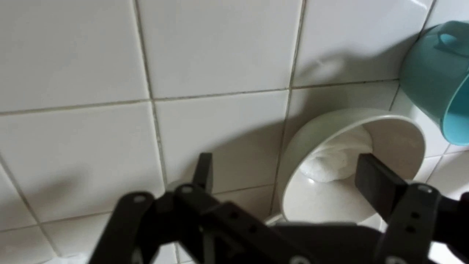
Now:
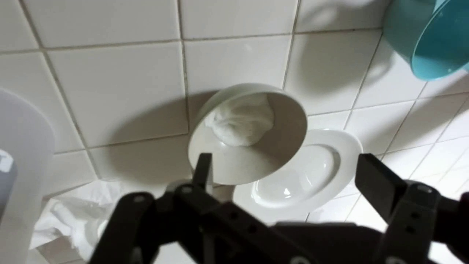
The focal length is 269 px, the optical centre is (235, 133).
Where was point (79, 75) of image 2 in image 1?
[23, 143]
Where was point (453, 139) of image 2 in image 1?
out of view
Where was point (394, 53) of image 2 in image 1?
[414, 107]
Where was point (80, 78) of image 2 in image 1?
[24, 146]
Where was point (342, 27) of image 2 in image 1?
[351, 80]
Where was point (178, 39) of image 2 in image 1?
[147, 99]
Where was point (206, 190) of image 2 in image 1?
on the gripper
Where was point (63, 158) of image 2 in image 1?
[12, 235]
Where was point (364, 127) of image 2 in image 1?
hidden
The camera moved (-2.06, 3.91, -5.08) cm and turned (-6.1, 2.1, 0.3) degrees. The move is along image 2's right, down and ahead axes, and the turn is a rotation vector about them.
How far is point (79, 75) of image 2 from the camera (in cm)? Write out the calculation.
Same point in image 1: (23, 143)
Lens distortion: small
Without the rotation = (23, 143) rotated by (6.1, -2.1, -0.3) degrees = (6, 115)
Disparity in x = 6 - 79 = -73 px
Pixels from centre = 6 - 235 = -229 px
Depth = (focal length × move right - pixels from centre × move ahead) / disparity = (269 × (-2.06) - (-229) × (-5.08)) / (-73) = (-554.14 - 1163.32) / (-73) = -1717.46 / (-73) = 23.5 cm
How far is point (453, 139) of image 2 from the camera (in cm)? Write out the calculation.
Same point in image 1: out of view, so can't triangulate
Depth by eye ≈ 50.3 cm
